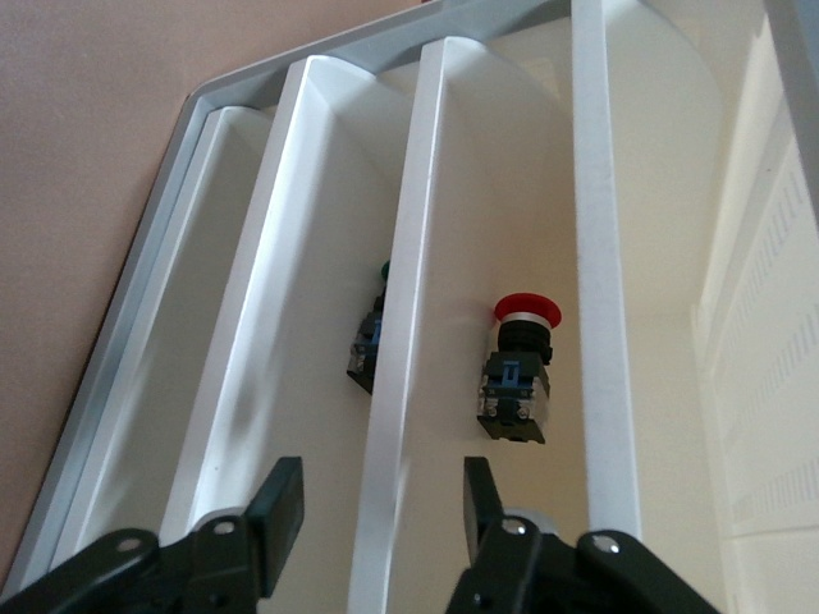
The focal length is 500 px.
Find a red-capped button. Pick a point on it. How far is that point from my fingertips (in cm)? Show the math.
Where the fingertips would meet: pixel (382, 500), depth ≈ 16.4 cm
Red-capped button: pixel (530, 303), depth ≈ 28.3 cm
Forward = object depth - fingertip depth = 28.3 - 16.4 = 11.9 cm
Right of the fingertips ≈ 7.7 cm
Down from the fingertips ≈ -6.7 cm
Total distance = sqrt(forward^2 + right^2 + down^2) = sqrt(11.9^2 + 7.7^2 + (-6.7)^2) = 15.7 cm
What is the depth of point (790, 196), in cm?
22.6
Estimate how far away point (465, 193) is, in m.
0.25
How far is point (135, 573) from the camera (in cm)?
10.1
